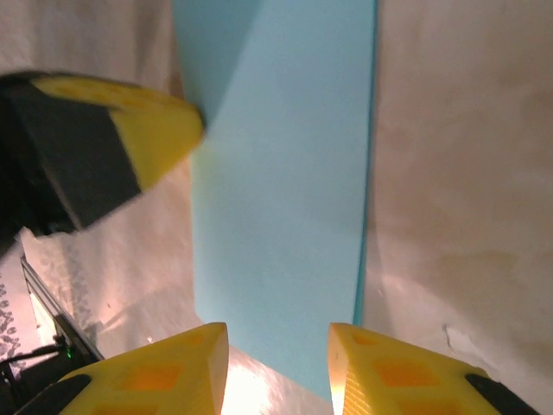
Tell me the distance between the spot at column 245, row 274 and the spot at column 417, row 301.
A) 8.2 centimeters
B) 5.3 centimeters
A) 8.2 centimeters
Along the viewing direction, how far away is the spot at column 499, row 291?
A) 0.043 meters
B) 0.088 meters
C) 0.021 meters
B) 0.088 meters
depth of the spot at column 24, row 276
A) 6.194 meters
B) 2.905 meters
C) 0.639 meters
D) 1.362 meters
C) 0.639 meters
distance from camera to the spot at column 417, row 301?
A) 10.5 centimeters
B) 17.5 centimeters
A) 10.5 centimeters
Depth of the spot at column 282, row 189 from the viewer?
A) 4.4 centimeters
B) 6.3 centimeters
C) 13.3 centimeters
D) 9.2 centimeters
C) 13.3 centimeters
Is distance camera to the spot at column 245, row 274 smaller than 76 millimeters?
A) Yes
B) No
B) No
